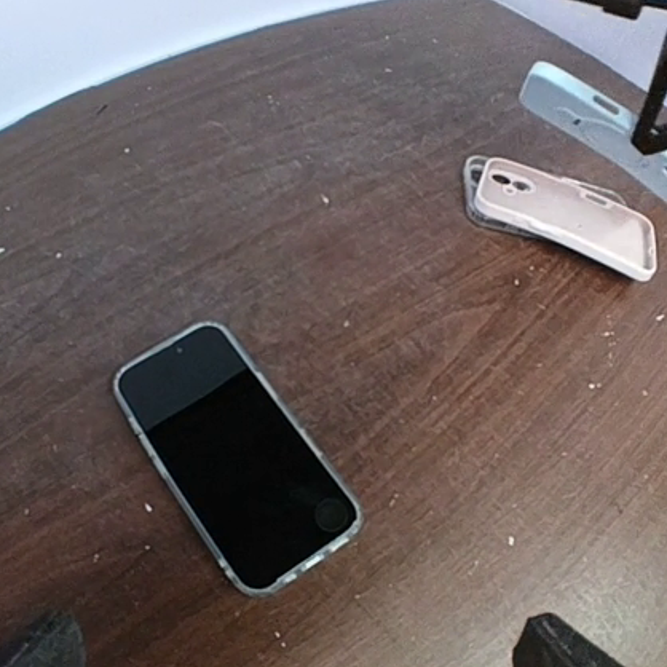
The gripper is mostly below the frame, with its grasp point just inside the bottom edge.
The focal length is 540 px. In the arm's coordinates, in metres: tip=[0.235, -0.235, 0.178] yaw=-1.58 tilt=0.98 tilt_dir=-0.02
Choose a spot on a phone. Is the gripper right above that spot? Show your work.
Phone: pixel (257, 489)
Where the gripper would land: (293, 662)
Error right in the picture ≈ -0.019 m
Error up in the picture ≈ 0.088 m
Picture right, in the arm's axes = (cos(yaw), sin(yaw)) = (cos(-1.58), sin(-1.58)) = (-0.009, -1.000)
Picture up, in the arm's axes = (-sin(yaw), cos(yaw)) = (1.000, -0.009)
Move = error right * picture right + error up * picture up = -0.019 * (-0.009, -1.000) + 0.088 * (1.000, -0.009) = (0.088, 0.018) m
New position = tip + move = (0.235, -0.235) + (0.088, 0.018) = (0.323, -0.217) m
Length of the move = sqrt(0.088^2 + 0.018^2) = 0.090 m
Lined up (within 0.02 m)? 0.090 >= 0.02, so no
